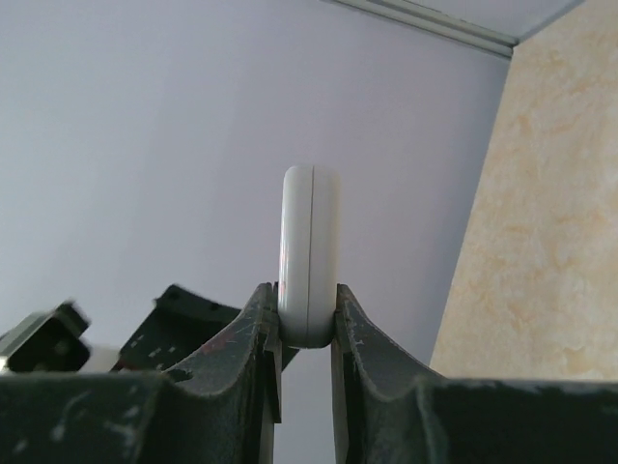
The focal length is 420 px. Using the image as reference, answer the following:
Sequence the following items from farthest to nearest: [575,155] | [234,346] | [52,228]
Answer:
[52,228], [575,155], [234,346]

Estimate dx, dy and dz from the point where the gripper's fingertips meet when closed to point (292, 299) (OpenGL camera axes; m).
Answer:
(-0.004, 0.003, 0.035)

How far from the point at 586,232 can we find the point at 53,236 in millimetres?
813

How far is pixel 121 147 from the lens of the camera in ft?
2.44

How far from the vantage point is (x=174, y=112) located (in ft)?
2.46

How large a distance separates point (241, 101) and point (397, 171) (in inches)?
12.41

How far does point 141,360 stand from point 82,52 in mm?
667

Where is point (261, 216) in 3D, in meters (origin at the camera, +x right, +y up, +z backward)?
(-0.087, 0.030, -0.773)

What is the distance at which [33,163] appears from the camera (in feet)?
2.40

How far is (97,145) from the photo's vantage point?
0.74 metres

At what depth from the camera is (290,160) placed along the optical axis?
2.534ft

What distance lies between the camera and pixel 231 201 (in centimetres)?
76.7

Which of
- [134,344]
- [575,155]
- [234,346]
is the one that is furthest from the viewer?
[575,155]

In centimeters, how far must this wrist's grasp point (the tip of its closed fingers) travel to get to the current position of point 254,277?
64.1

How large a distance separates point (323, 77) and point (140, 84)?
0.33m

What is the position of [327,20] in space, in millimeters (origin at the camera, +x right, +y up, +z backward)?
(35, 387, -764)

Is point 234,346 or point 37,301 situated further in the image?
point 37,301

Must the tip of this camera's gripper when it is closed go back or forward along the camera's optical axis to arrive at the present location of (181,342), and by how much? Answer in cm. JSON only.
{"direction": "forward", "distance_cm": 13.4}

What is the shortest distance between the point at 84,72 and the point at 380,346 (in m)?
0.82

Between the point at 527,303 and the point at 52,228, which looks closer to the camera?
the point at 527,303

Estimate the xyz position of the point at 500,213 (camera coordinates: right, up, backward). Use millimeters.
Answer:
(298, 29, -640)

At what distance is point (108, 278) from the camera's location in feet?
2.48

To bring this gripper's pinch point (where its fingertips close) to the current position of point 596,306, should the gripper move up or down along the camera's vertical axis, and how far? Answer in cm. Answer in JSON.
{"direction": "down", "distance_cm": 5.5}

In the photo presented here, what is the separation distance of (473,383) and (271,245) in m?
0.75

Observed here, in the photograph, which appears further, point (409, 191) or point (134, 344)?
point (409, 191)

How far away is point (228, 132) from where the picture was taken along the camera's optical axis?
29.90 inches

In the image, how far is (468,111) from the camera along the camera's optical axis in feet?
2.61
